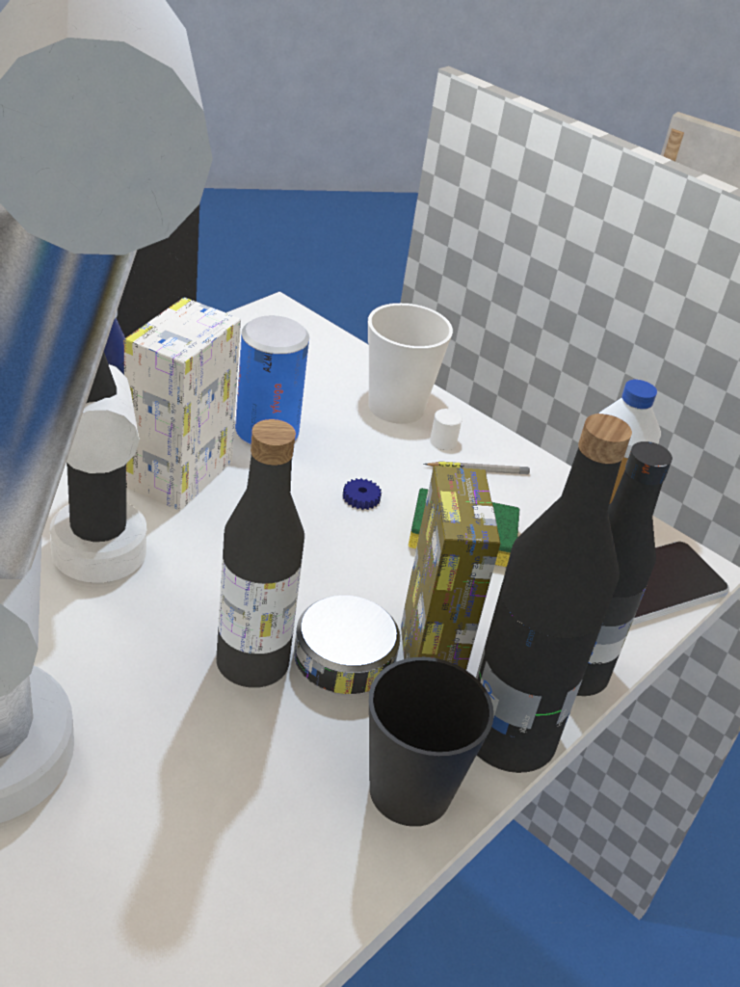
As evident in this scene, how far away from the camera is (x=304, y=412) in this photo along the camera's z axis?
47.34 inches

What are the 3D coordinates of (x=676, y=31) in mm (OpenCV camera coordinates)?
(1018, -1532, 3744)

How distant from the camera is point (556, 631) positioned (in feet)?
2.528

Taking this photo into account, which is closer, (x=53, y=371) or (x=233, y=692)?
(x=53, y=371)

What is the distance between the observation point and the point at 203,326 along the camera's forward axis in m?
0.998

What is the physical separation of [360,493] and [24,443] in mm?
514

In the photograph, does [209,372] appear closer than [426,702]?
No

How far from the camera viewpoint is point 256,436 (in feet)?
2.533

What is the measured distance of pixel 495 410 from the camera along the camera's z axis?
159.1 cm

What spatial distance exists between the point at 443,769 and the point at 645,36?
3.526 m

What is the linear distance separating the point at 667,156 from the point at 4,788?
2.025 m

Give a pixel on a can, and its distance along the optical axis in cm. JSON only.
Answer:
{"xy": [345, 644], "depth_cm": 90.1}

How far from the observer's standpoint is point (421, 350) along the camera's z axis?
113.7 centimetres

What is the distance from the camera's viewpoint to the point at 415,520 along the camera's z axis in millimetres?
1048

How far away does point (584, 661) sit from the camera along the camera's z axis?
0.805m

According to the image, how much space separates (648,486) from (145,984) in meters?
0.476

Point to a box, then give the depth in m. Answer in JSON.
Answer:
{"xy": [451, 567], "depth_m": 0.816}

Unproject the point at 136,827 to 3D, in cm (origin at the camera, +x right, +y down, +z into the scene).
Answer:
(-16.3, 23.3, 78.9)

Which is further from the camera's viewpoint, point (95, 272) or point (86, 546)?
point (86, 546)
